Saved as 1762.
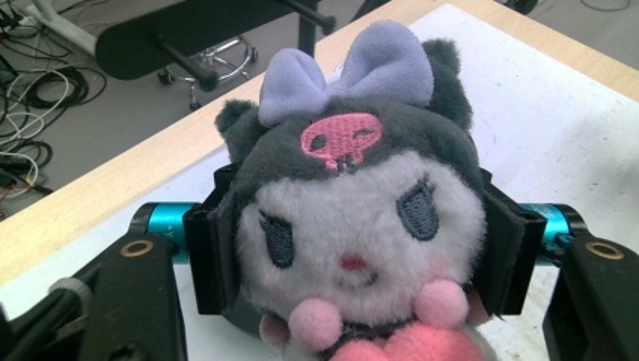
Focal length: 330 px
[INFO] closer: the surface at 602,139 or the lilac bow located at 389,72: lilac bow located at 389,72
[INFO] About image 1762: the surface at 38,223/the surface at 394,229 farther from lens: surface at 38,223
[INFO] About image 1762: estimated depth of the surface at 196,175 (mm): 320
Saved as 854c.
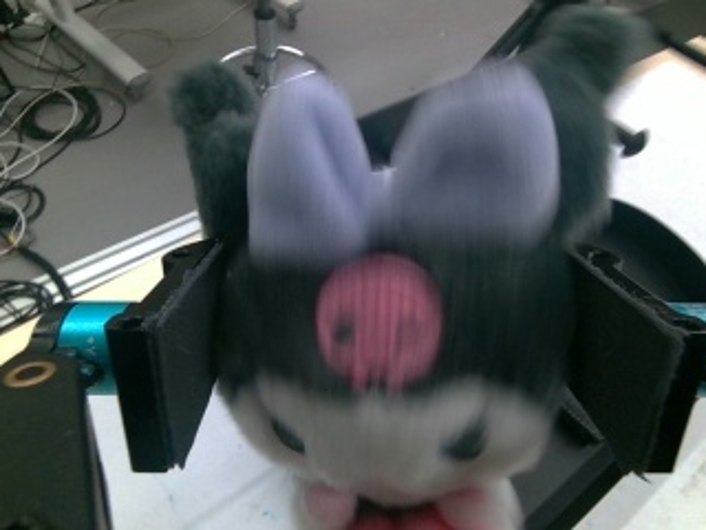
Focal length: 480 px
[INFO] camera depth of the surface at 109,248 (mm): 1065
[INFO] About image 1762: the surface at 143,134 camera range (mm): 1132
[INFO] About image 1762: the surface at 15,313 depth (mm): 246
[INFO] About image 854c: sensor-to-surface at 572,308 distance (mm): 94
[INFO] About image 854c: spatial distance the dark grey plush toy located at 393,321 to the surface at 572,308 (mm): 37
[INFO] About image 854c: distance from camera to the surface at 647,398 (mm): 75
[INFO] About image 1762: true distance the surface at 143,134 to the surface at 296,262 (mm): 1231
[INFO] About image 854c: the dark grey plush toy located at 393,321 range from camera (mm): 85
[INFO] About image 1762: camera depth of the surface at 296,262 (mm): 77
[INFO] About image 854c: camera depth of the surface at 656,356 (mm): 73
